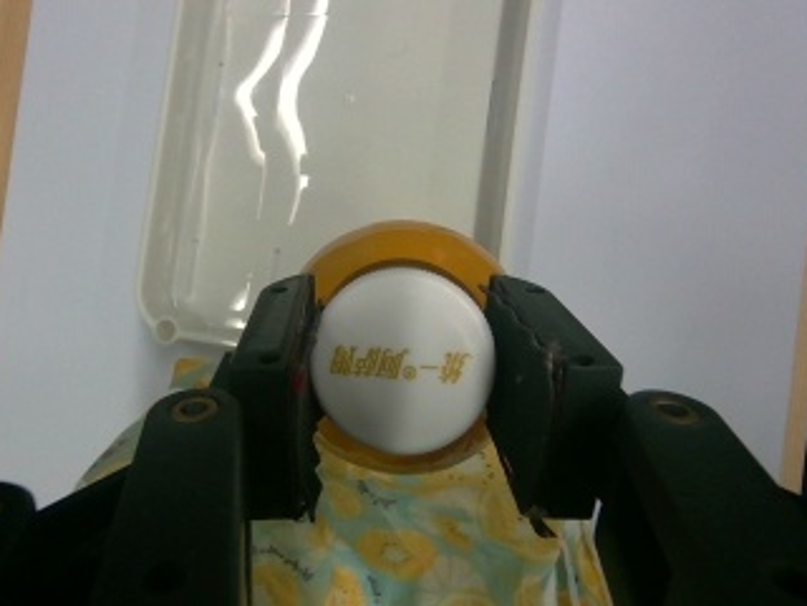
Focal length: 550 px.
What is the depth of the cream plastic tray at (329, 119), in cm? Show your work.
Physical size: about 20.6 cm
Edge pixels: (155, 172), (503, 172)
Size in pixels = 503 - 155 = 348 px
Depth = focal length * physical size / size in pixels = 550 * 20.6 / 348 = 32.6 cm
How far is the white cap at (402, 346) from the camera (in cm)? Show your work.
Physical size: about 3.2 cm
Edge pixels: (402, 268), (402, 453)
Size in pixels = 453 - 268 = 185 px
Depth = focal length * physical size / size in pixels = 550 * 3.2 / 185 = 9.5 cm
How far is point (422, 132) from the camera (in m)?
0.330
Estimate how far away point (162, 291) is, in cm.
33.9
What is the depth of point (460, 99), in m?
0.327
